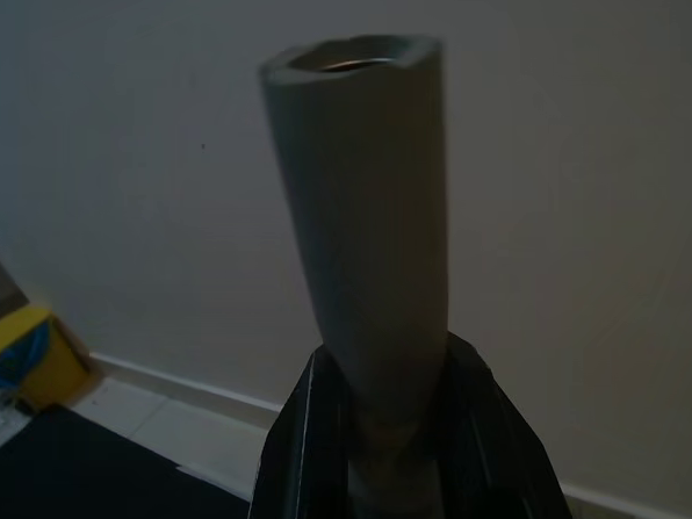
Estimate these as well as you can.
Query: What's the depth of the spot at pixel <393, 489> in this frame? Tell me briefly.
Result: The depth is 9.0 centimetres.
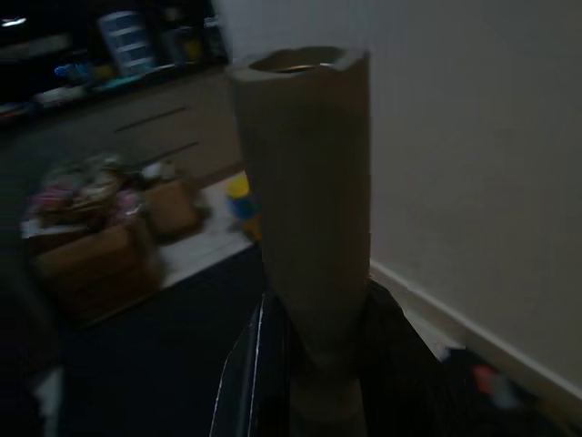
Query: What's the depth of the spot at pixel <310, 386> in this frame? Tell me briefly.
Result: The depth is 8.8 centimetres.
